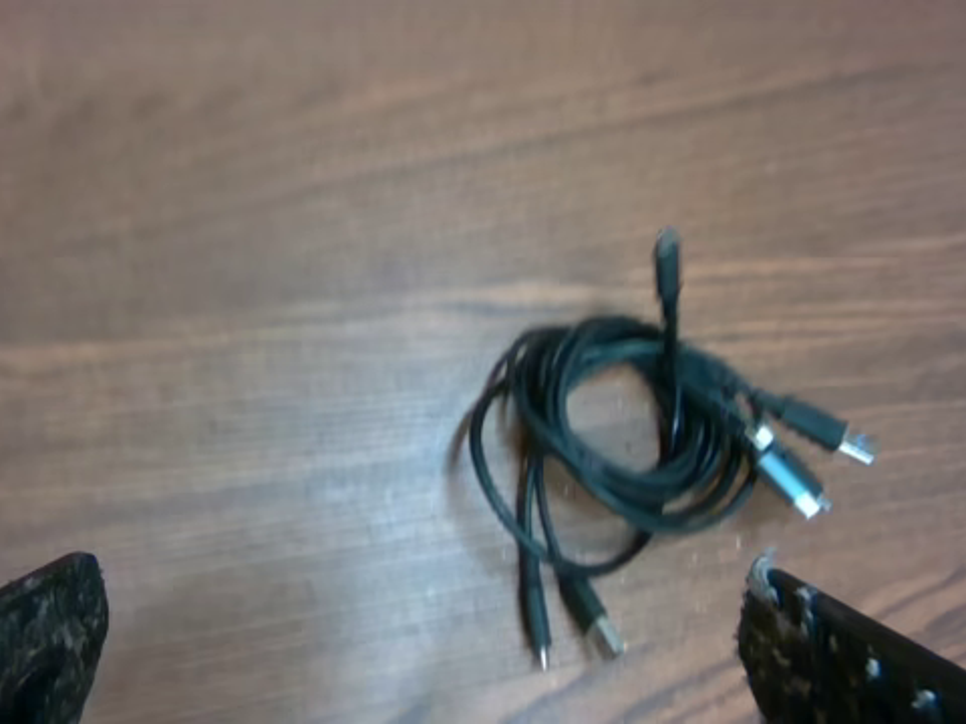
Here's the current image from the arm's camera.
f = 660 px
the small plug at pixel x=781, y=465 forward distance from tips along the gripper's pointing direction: 150 millimetres
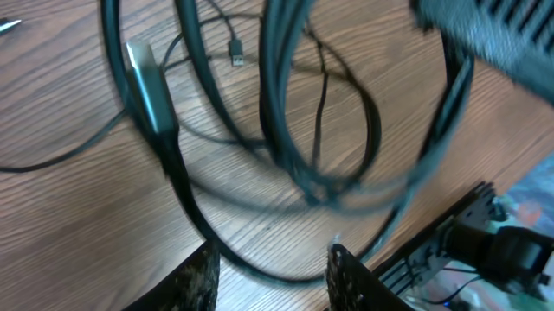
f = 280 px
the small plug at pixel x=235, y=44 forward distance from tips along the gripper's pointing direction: 300 millimetres
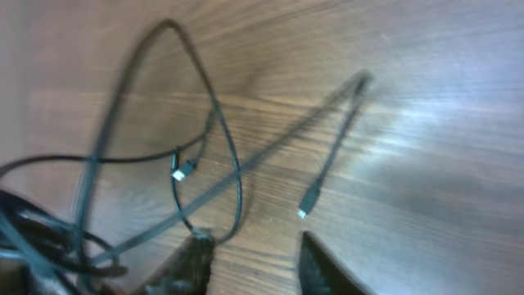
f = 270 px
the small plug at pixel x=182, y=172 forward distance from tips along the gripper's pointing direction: 242 millimetres
